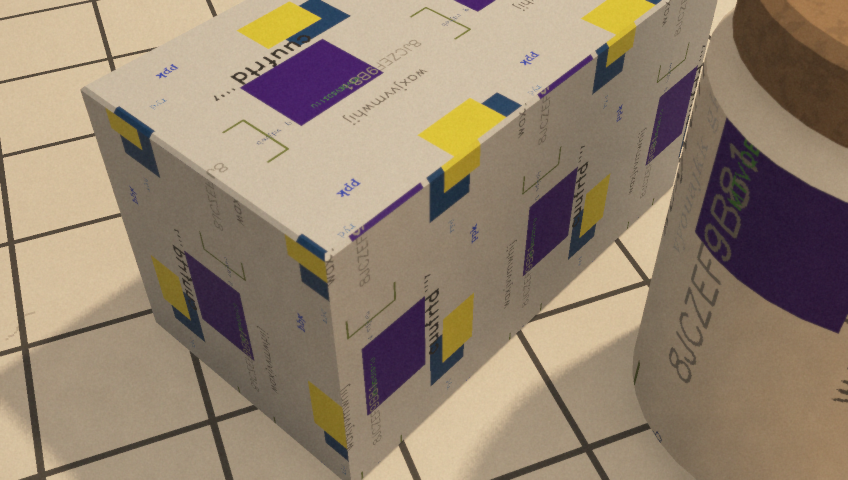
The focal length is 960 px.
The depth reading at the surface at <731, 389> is 18 centimetres.
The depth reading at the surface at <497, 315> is 22 centimetres.
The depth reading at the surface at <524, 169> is 19 centimetres.
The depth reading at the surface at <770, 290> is 16 centimetres.
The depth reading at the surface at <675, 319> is 19 centimetres.
